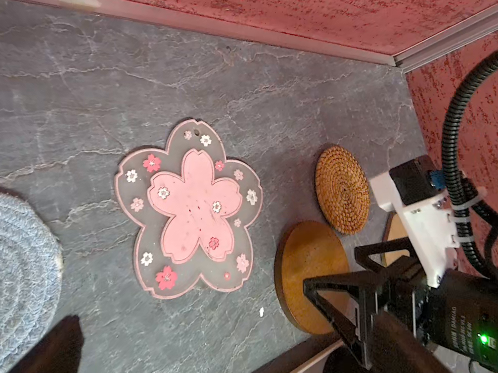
Moving forward 200 millimeters along where it's aimed, does the hand stay short of the brown disc near (x=342, y=193)?
(1) Yes (2) No
1
How far apart are the jaw tips and the pink flower coaster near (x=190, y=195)?
(1) 56 millimeters (2) 224 millimeters (3) 28 millimeters (4) 112 millimeters
2
How much left-right adjustment before the fingers are lined up with the brown disc near (x=342, y=193)?
(1) 151 millimeters right (2) 151 millimeters left
1
